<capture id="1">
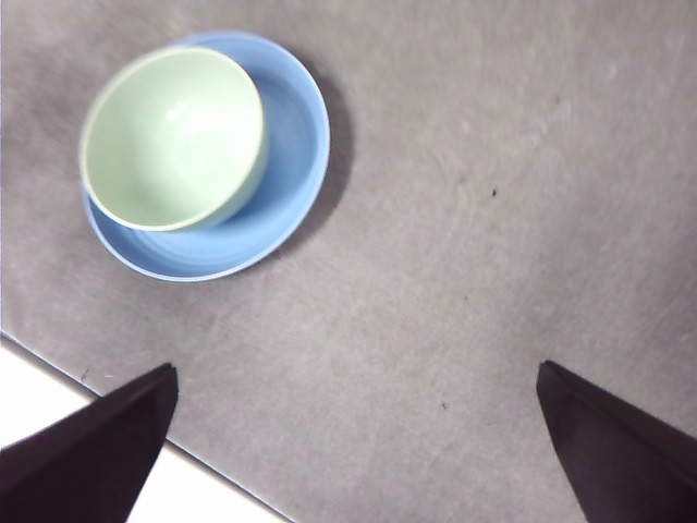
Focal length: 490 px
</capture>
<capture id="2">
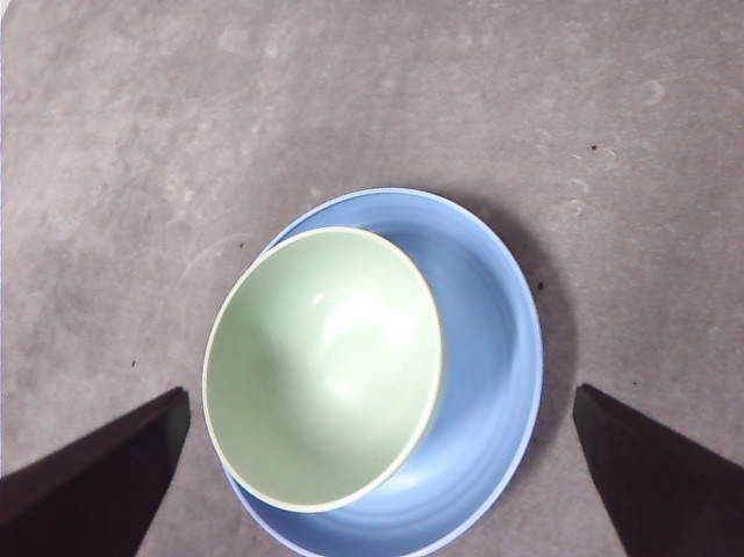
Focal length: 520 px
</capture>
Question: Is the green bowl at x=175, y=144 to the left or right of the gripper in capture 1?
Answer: Left

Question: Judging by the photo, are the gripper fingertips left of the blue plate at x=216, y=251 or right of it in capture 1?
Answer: Right

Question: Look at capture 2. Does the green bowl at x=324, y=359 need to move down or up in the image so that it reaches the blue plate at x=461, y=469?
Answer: Down

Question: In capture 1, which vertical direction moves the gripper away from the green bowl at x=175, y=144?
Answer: Down

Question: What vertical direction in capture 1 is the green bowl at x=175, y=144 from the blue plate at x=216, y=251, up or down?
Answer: Up

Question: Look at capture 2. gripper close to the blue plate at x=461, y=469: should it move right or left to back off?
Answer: Left

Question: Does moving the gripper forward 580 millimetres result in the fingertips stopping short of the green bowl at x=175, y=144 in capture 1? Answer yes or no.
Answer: No

